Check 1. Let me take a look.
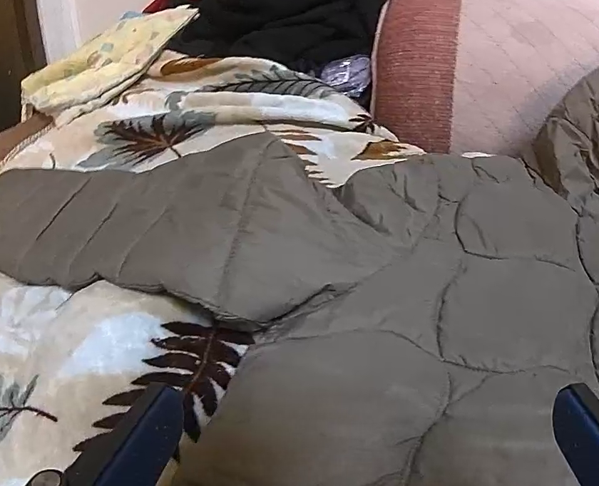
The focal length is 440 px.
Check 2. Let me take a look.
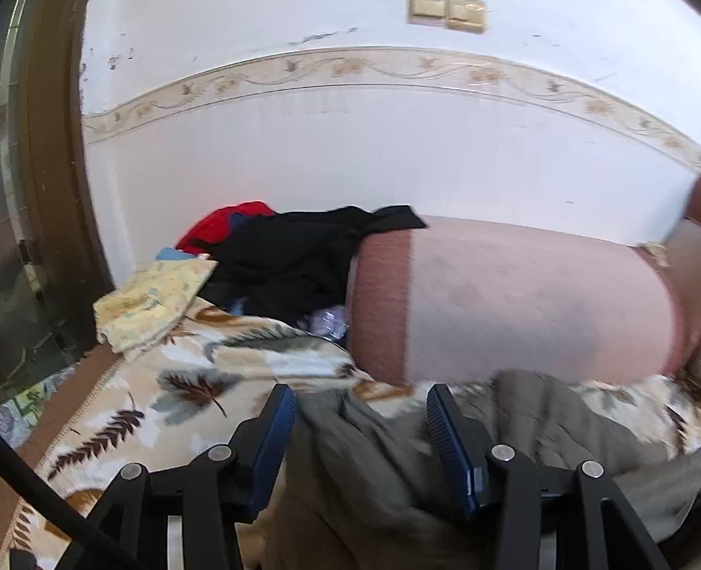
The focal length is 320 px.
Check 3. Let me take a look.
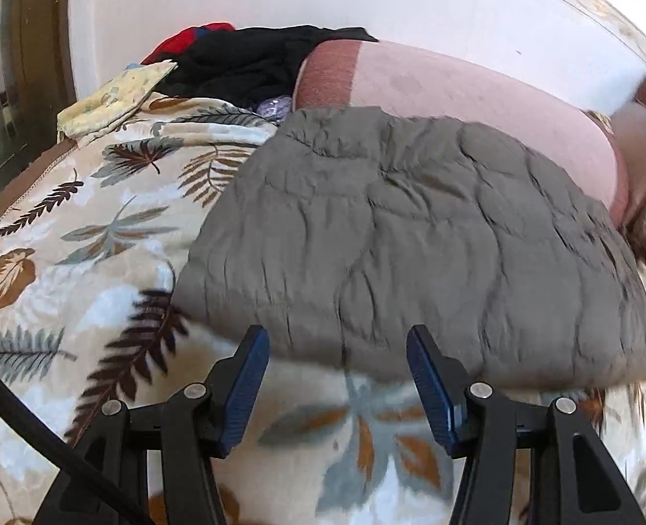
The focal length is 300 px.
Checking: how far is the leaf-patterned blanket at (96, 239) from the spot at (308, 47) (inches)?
20.3
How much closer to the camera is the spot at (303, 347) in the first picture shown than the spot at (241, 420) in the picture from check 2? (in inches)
7.6
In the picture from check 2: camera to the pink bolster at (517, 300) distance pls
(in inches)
18.7
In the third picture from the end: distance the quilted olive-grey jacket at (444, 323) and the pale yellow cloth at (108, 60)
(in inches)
25.5
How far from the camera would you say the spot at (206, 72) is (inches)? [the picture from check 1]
22.0
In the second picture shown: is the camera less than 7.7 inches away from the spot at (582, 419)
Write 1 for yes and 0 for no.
0
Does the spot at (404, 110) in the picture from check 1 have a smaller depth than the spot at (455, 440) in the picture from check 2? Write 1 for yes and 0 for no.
0
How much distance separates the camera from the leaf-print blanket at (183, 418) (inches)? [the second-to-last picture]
16.2
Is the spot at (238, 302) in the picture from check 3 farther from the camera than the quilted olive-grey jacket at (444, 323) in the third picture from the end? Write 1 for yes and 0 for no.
0
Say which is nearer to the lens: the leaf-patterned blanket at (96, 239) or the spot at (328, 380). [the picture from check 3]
spot at (328, 380)
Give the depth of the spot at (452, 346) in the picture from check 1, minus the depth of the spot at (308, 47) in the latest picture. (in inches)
-11.1
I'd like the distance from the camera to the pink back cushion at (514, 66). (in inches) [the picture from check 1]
16.9
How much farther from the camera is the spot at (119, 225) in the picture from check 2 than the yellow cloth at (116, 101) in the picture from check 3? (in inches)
14.4
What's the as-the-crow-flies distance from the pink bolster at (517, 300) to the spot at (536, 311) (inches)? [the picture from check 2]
1.6
